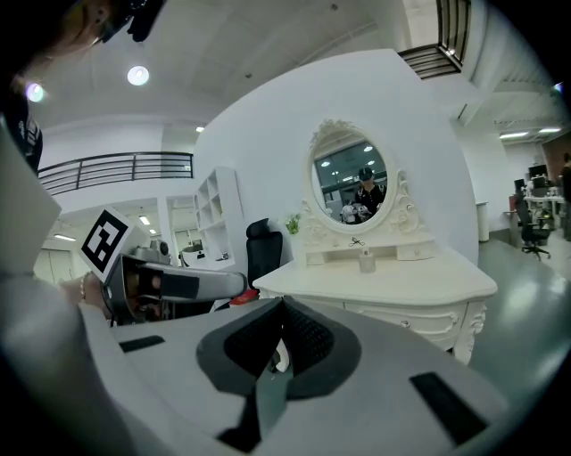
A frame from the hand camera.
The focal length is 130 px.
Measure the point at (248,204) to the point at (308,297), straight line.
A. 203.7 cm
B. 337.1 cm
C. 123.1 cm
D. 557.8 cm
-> C
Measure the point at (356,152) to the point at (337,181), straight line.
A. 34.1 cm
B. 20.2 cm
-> B
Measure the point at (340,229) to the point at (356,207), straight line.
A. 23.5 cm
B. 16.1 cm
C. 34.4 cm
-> B
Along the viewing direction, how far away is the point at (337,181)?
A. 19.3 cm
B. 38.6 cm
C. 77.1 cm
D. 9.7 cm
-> C
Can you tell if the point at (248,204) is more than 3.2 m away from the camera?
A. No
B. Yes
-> A
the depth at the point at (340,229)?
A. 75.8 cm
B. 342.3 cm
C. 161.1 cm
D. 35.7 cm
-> A
